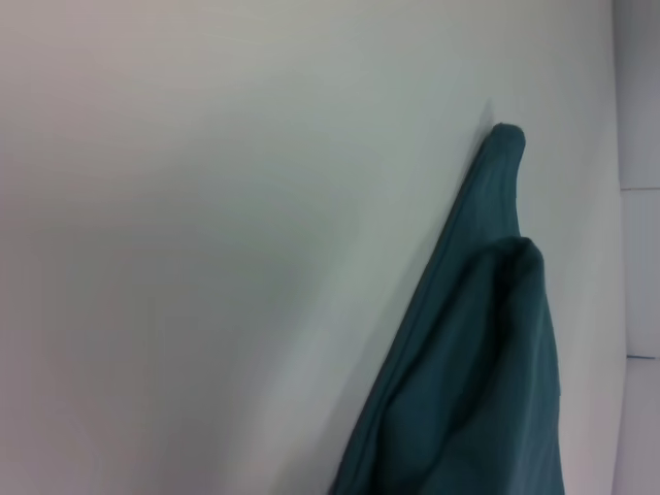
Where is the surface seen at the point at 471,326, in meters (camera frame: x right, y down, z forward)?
(0.058, 0.029, 0.247)

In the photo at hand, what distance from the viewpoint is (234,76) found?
135 mm

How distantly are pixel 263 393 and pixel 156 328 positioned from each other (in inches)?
1.63

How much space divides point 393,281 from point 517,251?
0.299 feet

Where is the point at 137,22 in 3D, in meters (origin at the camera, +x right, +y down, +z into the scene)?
(-0.033, -0.040, 0.111)

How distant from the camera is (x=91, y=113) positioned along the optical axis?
103 millimetres

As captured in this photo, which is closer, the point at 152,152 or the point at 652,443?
the point at 152,152

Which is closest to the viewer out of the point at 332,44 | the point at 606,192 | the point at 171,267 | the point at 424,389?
the point at 171,267

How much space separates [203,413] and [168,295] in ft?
0.090

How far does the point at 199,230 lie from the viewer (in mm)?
126

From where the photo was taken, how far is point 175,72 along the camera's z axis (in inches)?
4.71

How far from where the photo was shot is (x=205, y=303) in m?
0.129

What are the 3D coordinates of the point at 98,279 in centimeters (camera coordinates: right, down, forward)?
(-3.7, 0.5, 10.5)

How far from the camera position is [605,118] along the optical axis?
77.4 centimetres

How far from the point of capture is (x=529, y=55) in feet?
1.298

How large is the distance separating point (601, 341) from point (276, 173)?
749 mm

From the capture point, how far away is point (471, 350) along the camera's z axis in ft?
0.787

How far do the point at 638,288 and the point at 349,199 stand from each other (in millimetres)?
1012

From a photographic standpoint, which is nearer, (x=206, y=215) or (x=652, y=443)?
(x=206, y=215)

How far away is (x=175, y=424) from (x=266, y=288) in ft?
0.129

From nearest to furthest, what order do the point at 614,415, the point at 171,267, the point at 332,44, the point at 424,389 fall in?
the point at 171,267
the point at 332,44
the point at 424,389
the point at 614,415

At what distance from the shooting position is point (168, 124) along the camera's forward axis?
118 mm

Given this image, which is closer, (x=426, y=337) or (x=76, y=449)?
(x=76, y=449)
